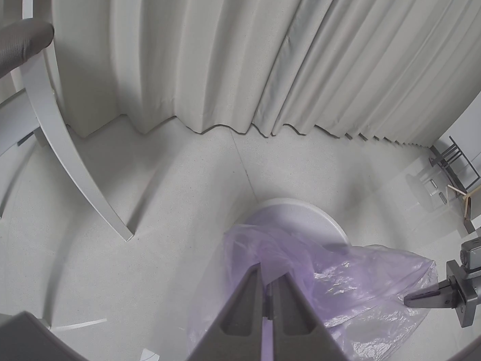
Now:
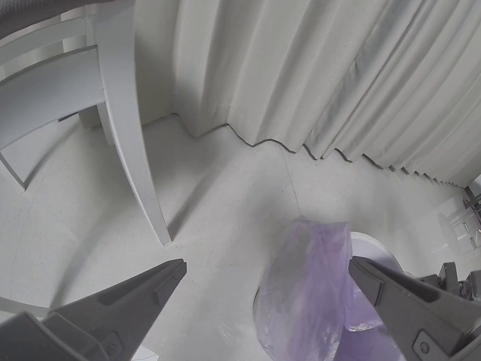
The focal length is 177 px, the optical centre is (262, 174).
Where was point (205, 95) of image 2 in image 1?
[144, 94]
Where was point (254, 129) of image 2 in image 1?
[198, 117]
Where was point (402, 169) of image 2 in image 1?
[360, 135]
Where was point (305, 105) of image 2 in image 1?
[245, 87]
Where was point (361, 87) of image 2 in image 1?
[296, 62]
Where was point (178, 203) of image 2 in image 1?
[135, 199]
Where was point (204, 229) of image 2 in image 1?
[162, 219]
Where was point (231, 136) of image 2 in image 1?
[180, 127]
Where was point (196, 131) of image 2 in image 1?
[143, 129]
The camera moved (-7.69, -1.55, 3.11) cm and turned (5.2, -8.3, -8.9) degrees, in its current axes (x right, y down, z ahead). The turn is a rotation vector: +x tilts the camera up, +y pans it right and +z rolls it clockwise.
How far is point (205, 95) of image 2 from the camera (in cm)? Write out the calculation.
Match in image 1: (144, 94)
Lens distortion: too large to triangulate
Depth ≈ 47.2 cm
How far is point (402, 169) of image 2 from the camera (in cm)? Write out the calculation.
Match in image 1: (360, 135)
Lens distortion: too large to triangulate
Depth ≈ 105.6 cm
